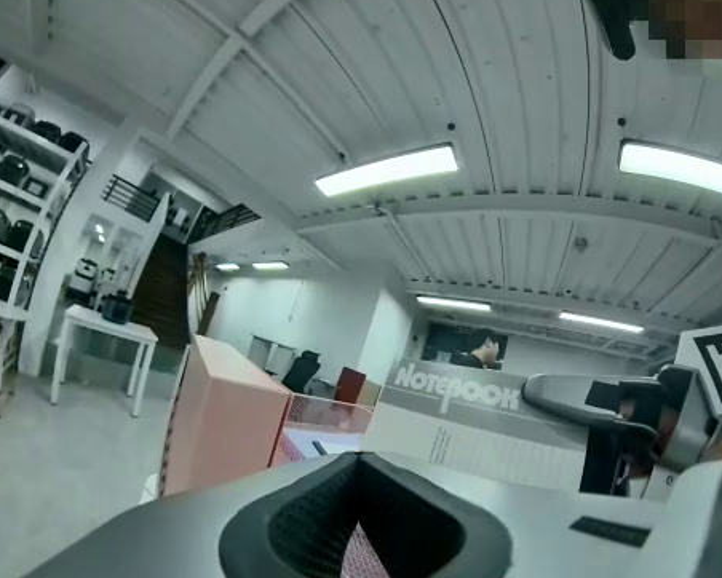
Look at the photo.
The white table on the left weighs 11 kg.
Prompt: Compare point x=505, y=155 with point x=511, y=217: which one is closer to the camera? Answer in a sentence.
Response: Point x=505, y=155 is nearer.

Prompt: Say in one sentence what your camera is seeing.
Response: A pink box and a pad with the word NOTEPOOK on it stand in front of the gripper, with a bright white room behind them.

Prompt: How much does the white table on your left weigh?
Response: The white table weighs 11 kg.

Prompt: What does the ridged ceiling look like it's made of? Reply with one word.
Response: Metal

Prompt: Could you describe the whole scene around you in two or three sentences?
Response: Close to the gripper are a pink box with a clear compartment and a grey and white pad with large lettering. Behind them is a large white room with bright ceiling lights, a dark office chair and a person with dark hair in the background. On the left are a white table and shelves holding dark appliances.

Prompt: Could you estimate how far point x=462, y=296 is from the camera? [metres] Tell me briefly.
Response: Maybe 3.68 metres.

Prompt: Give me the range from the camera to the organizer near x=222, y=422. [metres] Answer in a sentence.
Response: The organizer near x=222, y=422 sits about 0.13 metres away.

